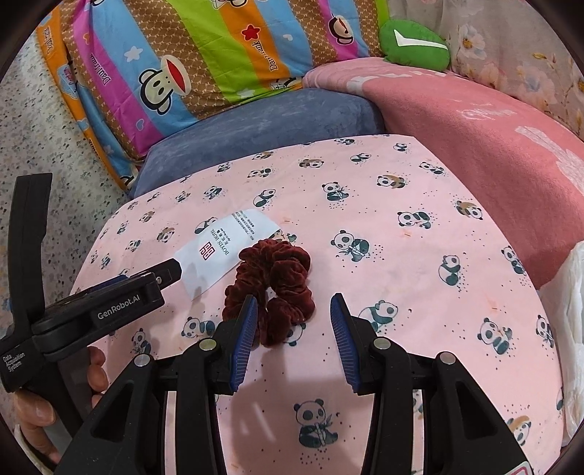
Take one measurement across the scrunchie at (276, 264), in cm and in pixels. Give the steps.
Actual span ≈ 6.6 cm
Edge pixels: (235, 278), (314, 308)
Apparent span = √((314 - 235)² + (308 - 278)²) = 85 px
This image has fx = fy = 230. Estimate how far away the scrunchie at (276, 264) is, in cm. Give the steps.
Distance = focal length · actual span / apparent span = 230 · 6.6 / 85 = 17.9 cm
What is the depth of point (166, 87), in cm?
55.1
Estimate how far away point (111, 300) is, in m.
0.09
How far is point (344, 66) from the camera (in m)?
0.67
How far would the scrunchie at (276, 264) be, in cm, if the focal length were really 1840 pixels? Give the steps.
Distance = focal length · actual span / apparent span = 1840 · 6.6 / 85 = 142.9 cm
